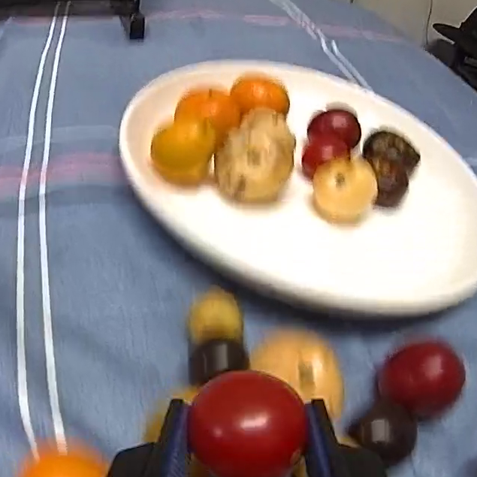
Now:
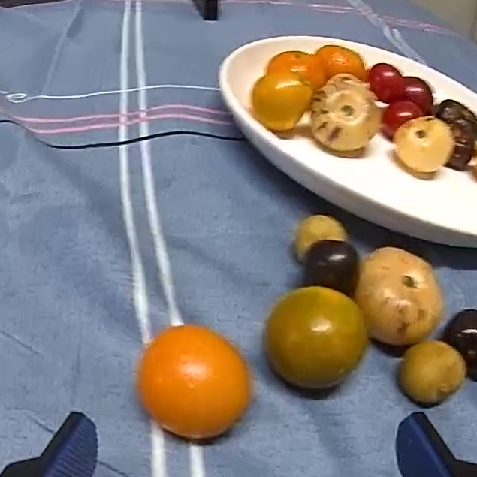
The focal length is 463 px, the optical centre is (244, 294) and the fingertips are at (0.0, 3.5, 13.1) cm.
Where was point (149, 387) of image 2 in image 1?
out of view
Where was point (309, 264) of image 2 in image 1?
[190, 363]
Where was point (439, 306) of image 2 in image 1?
[339, 396]
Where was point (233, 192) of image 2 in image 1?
[130, 261]
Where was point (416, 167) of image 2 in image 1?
[337, 213]
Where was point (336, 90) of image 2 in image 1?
[246, 132]
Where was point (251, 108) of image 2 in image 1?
[150, 161]
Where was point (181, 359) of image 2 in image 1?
out of view
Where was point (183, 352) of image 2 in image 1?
out of view
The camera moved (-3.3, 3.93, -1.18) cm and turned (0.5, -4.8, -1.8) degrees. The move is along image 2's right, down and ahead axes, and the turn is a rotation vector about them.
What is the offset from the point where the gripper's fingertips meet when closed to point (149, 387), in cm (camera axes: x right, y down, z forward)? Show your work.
Match in image 1: out of view, so can't triangulate
Estimated depth ~ 14.4 cm
Right of the camera ~ -3.1 cm
Down from the camera ~ 3.0 cm
From the fingertips = (right, down, depth) - fingertips = (-3.1, 3.0, 14.4) - (0.0, 3.5, 13.1) = (-3.1, -0.5, 1.3) cm
If I closed now, would that point be between the fingertips? maybe
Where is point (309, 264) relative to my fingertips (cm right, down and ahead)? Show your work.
Match in image 1: (190, 363)
Lens distortion: small
With the camera's turn undone = (190, 363) rotated by (-0.5, 4.8, 1.8) degrees = (227, 366)
Disparity in y = 366 - 264 = 102 px
Pixels from centre = 366 - 294 = 72 px
Depth = (focal length * move down - pixels from centre * move ahead) / disparity = (463 * 3.93 - 72 * (-1.18)) / 102 = (1819.59 - (-84.96)) / 102 = 1904.55 / 102 = 18.7 cm
Right of the camera = (x - centre x) * depth / focal length = (309 - 244) * 18.7 / 463 = 2.6 cm
Down from the camera = (y - centre y) * depth / focal length = (264 - 294) * 18.7 / 463 = -1.2 cm
From the fingertips = (right, down, depth) - fingertips = (2.6, -1.2, 18.7) - (0.0, 3.5, 13.1) = (2.6, -4.7, 5.6) cm
If I closed now, would that point be between the fingertips? no
